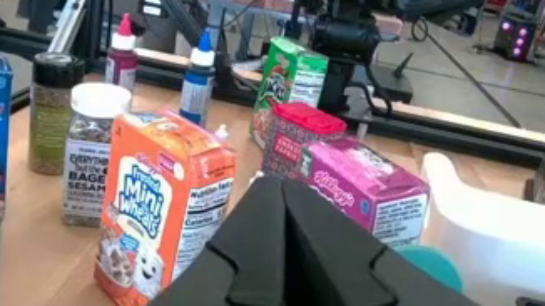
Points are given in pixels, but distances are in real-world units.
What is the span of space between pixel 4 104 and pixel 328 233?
1.146ft

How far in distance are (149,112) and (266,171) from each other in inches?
9.85

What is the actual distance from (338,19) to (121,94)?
1.227 feet

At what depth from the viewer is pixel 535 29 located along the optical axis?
5.24 meters

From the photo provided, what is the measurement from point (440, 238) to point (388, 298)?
35.2 centimetres

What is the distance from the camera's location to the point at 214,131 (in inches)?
26.01

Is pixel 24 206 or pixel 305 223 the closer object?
pixel 305 223

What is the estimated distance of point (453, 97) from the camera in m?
3.84

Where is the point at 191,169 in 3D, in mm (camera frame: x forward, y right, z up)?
(293, -45, -9)

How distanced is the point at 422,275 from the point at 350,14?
657mm

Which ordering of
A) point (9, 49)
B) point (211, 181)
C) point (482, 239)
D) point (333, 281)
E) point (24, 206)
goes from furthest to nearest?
point (9, 49), point (24, 206), point (482, 239), point (211, 181), point (333, 281)

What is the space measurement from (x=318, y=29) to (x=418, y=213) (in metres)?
0.43

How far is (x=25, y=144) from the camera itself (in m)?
0.53

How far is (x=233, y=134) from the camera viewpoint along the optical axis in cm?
66.2

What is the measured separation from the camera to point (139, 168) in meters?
0.32

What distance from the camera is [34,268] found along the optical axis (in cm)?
36.5

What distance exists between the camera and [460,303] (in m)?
0.06

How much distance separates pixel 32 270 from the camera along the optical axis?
0.36 m

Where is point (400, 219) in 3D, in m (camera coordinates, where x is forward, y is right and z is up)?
(0.307, 0.069, -0.036)

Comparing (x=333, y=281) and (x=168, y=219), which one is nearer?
(x=333, y=281)

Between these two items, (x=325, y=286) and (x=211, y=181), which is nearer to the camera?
(x=325, y=286)

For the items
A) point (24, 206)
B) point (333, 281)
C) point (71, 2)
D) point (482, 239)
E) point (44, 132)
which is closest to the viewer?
point (333, 281)

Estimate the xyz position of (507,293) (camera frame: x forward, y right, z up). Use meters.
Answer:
(0.392, 0.159, -0.095)
